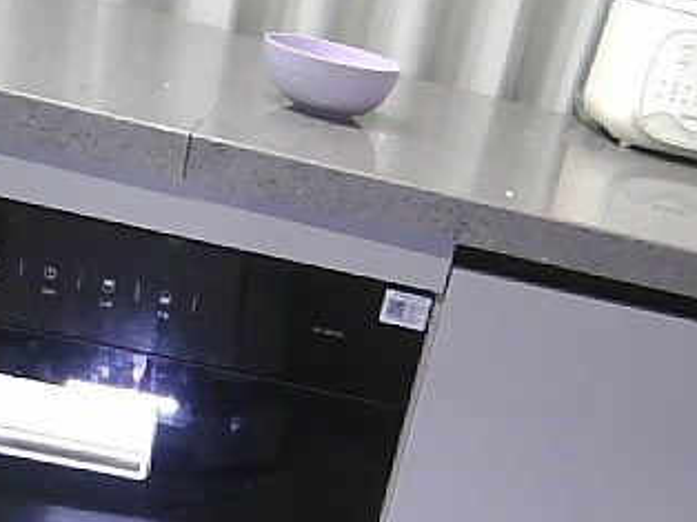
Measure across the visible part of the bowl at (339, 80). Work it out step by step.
Real span ≈ 11.5 cm
Endpoints: (269, 61), (387, 93)
Span in the image = √((387 - 269)² + (93 - 61)²) = 122 px
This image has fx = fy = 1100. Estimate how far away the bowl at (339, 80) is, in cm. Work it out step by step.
Depth = focal length × real span / span in the image = 1100 × 11.5 / 122 = 103.7 cm
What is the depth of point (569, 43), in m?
1.521
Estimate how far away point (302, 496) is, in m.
1.025
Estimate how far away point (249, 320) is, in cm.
95.7
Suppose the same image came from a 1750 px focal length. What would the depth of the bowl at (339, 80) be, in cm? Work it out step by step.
Depth = focal length × real span / span in the image = 1750 × 11.5 / 122 = 165.0 cm
